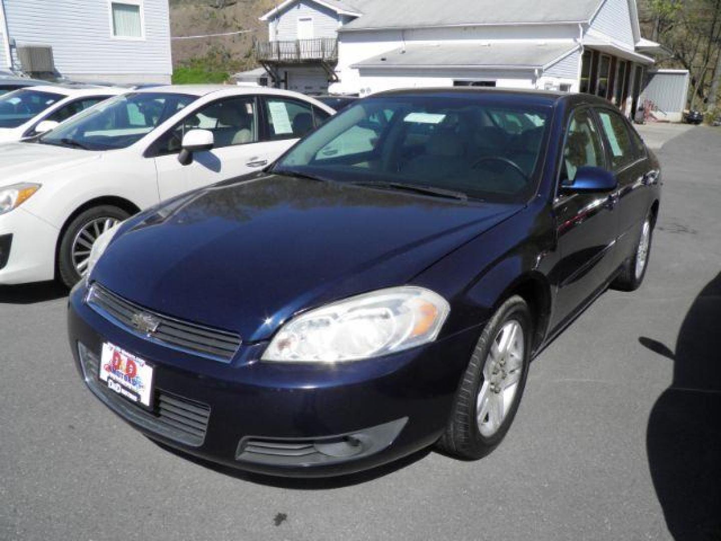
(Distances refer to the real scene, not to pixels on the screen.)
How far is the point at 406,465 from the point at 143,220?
1721 millimetres

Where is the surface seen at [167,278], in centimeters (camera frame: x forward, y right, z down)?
(254, -75, 3)

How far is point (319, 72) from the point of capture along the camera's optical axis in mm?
36625

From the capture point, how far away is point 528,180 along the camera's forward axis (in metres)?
3.26

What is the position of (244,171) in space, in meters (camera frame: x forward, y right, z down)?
(5.70, -1.02, -0.86)

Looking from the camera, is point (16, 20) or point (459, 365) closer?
point (459, 365)

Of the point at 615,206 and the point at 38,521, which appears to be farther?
the point at 615,206

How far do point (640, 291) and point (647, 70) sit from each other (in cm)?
3381

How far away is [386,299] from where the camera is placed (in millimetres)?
2346

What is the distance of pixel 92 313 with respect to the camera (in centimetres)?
268

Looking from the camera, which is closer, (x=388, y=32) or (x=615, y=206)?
(x=615, y=206)

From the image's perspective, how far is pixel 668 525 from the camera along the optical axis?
249 cm

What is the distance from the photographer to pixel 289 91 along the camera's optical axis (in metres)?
6.43

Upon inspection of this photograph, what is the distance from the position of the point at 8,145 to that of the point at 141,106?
1.22 meters

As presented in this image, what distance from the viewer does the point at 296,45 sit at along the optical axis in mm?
36156

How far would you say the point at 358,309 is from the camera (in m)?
2.32

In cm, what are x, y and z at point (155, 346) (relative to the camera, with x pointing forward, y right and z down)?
(237, -74, 28)

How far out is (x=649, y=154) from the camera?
17.2 ft

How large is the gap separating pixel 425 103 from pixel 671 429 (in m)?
2.23

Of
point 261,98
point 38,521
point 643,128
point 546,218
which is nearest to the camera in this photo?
point 38,521

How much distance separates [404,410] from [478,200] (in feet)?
4.11

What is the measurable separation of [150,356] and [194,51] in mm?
63778

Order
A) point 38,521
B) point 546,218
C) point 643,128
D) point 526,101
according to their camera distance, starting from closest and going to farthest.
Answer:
point 38,521 < point 546,218 < point 526,101 < point 643,128
